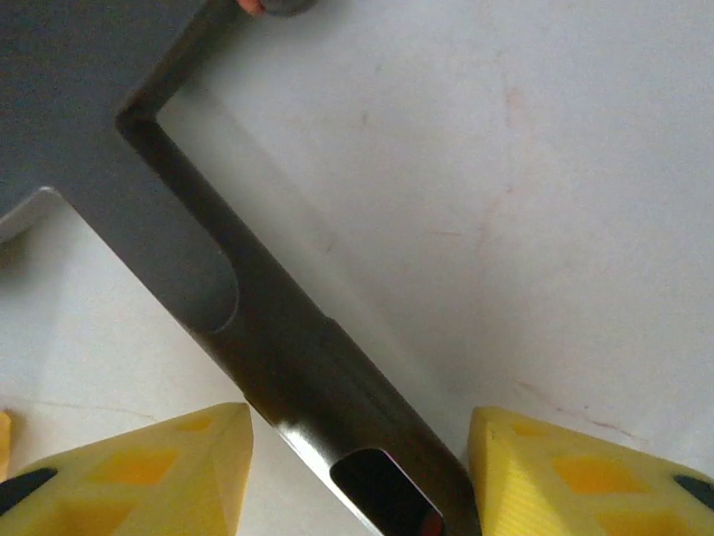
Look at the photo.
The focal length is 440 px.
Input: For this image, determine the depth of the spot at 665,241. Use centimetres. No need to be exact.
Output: Roughly 9 cm from the viewpoint.
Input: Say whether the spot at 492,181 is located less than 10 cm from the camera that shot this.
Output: Yes
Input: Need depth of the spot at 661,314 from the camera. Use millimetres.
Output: I'd say 95 mm.
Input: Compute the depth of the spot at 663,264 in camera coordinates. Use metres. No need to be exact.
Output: It's 0.09 m away.
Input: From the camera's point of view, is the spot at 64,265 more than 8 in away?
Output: No
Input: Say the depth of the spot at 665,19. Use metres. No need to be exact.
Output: 0.08 m or so.
